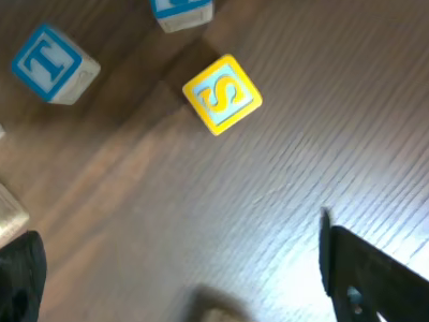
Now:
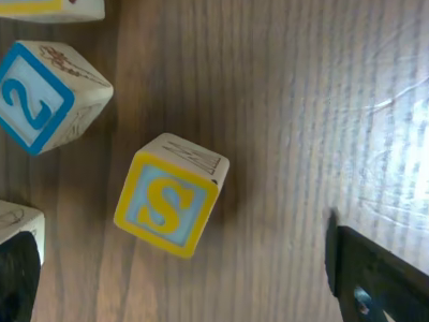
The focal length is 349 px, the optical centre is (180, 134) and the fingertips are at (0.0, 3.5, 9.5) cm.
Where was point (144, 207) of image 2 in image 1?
[209, 89]
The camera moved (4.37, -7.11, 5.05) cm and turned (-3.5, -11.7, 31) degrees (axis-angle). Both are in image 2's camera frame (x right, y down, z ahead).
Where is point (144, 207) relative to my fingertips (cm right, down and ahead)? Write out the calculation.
Same point in image 1: (209, 89)
Lens distortion: small
Corrected for the turn = (209, 89) rotated by (3.5, 11.7, -31) degrees = (245, 38)
Disparity in y = 38 - 207 = -169 px
Pixels from centre = 38 - 134 = -96 px
Depth = (focal length * move down - pixels from centre * move ahead) / disparity = (349 * (-7.11) - (-96) * 5.05) / (-169) = (-2481.39 - (-484.8)) / (-169) = -1996.59 / (-169) = 11.8 cm
Right of the camera = (x - centre x) * depth / focal length = (144 - 180) * 11.8 / 349 = -1.2 cm
Down from the camera = (y - centre y) * depth / focal length = (207 - 134) * 11.8 / 349 = 2.5 cm
From the fingertips = (right, down, depth) - fingertips = (-1.2, 2.5, 11.8) - (0.0, 3.5, 9.5) = (-1.2, -1.0, 2.3) cm
Between the fingers? no
